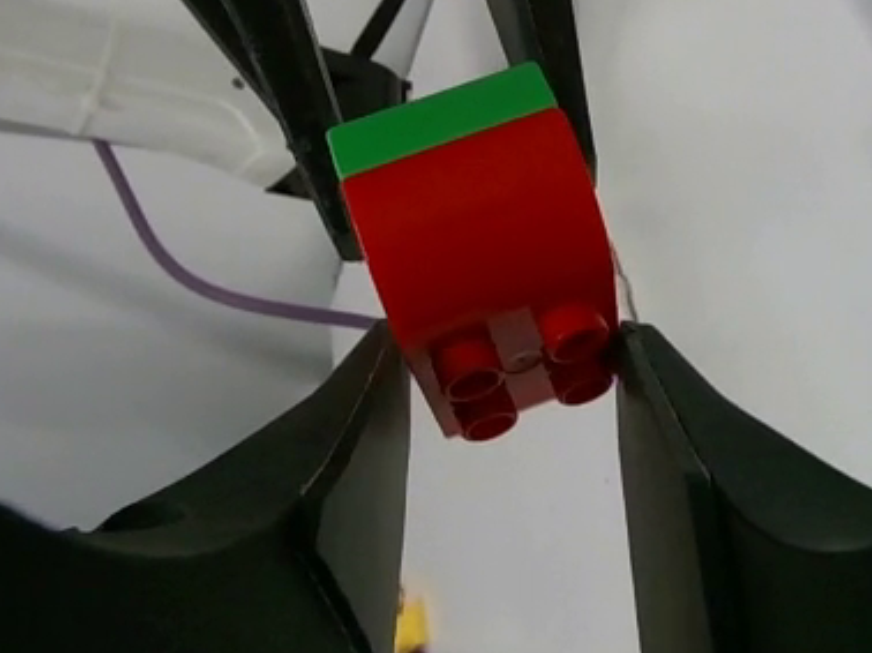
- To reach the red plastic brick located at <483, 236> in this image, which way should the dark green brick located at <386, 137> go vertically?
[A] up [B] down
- B
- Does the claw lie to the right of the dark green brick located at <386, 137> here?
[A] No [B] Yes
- B
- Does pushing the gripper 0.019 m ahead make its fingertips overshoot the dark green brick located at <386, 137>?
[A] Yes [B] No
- A
